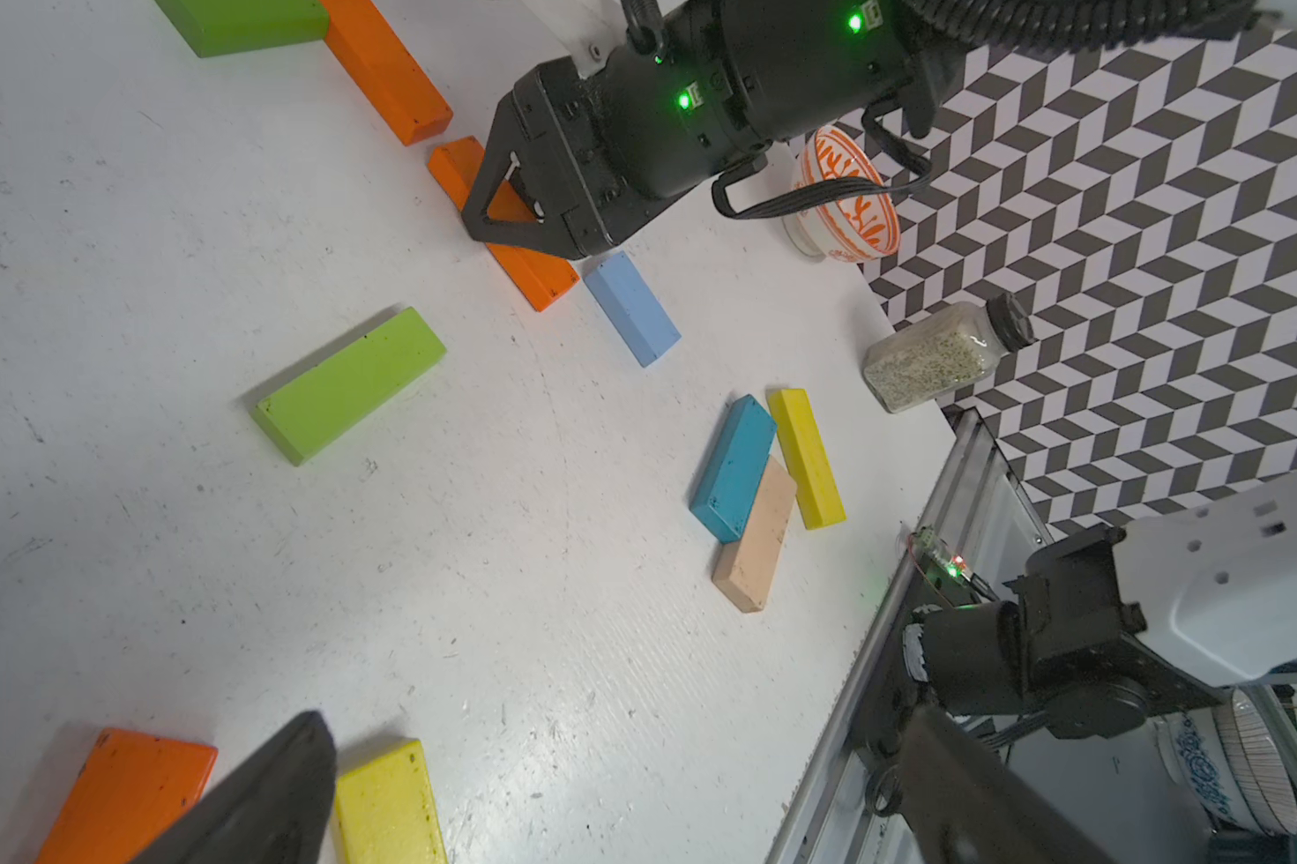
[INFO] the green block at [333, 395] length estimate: 7.6 cm
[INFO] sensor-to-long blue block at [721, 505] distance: 32.9 cm
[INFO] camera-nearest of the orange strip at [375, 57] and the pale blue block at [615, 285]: The orange strip
